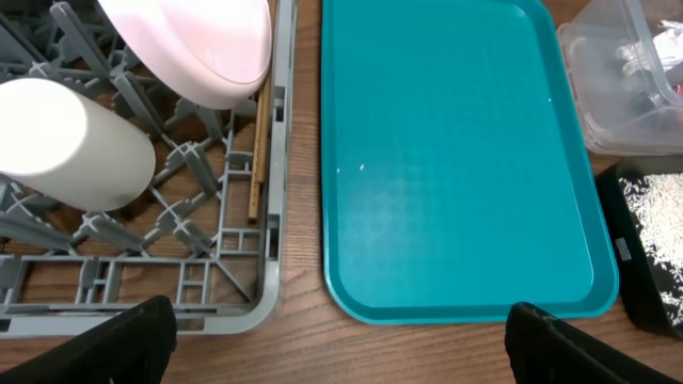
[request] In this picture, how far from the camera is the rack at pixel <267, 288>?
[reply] 20.5 cm
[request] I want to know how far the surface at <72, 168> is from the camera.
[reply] 19.5 cm
